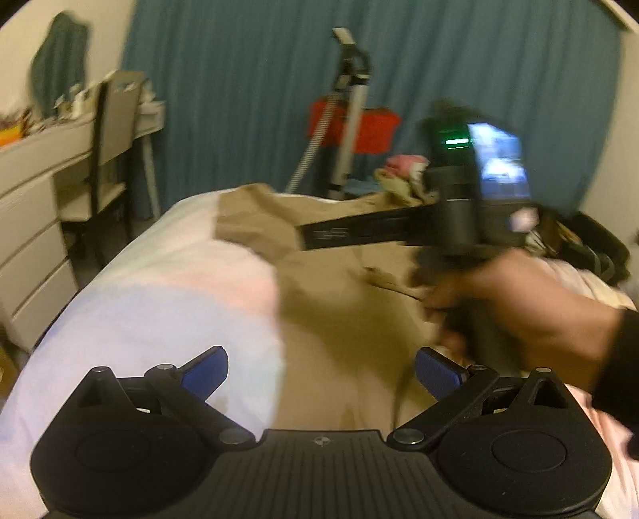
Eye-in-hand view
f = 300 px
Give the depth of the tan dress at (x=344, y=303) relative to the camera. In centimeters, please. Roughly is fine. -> 38cm
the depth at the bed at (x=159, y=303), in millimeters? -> 306mm
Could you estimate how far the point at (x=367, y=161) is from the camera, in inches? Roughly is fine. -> 56in
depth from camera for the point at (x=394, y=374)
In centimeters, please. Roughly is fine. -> 30cm
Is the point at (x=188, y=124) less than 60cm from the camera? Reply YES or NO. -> NO
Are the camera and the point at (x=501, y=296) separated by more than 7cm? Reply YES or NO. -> YES
